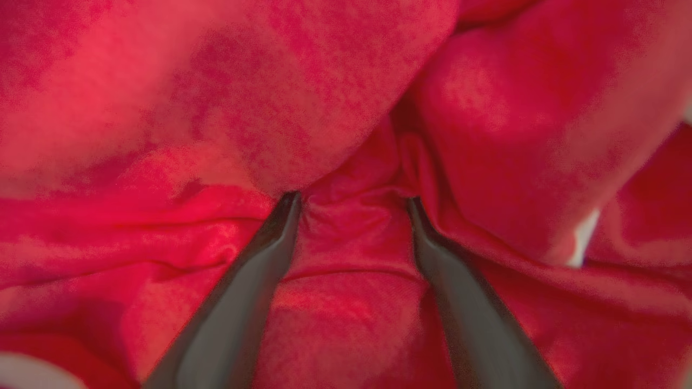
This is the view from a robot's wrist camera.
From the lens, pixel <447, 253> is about 7.8 centimeters away.
